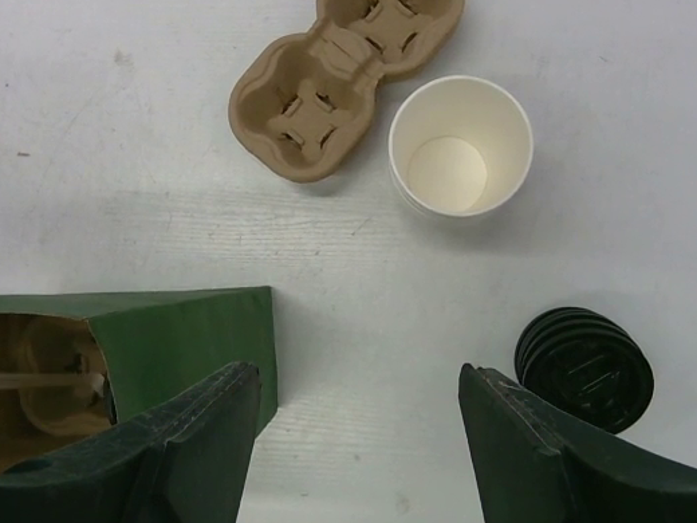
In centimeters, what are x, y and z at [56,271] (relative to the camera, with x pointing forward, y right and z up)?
(49.5, -27.2, -0.9)

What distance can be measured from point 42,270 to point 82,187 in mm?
87

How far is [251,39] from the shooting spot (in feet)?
1.594

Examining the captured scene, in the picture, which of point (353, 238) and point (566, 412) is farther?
point (353, 238)

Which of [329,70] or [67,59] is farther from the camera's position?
[67,59]

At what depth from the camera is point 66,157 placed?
19.62 inches

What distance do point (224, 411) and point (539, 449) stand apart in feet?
0.232

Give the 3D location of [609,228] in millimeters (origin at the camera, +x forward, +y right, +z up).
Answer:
(450, 226, 28)

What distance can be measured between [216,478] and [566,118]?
1.443ft

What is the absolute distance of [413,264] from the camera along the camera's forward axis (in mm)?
465

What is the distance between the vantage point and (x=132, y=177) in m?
0.492

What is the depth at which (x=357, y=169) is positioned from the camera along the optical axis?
472 millimetres

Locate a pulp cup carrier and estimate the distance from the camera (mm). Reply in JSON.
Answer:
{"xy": [347, 66], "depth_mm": 416}

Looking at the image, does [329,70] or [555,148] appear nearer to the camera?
[329,70]

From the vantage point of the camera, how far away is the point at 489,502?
5.11 inches

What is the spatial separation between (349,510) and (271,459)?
8.2cm

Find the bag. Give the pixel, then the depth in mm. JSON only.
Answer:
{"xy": [191, 339], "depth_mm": 288}

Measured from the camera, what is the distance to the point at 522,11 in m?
0.464

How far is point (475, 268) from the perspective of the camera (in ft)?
1.509
